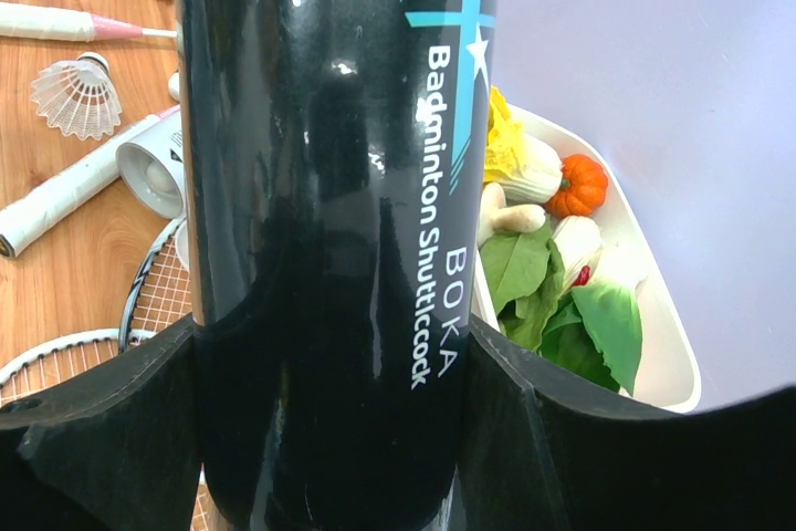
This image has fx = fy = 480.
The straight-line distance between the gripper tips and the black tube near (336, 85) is 87 mm.
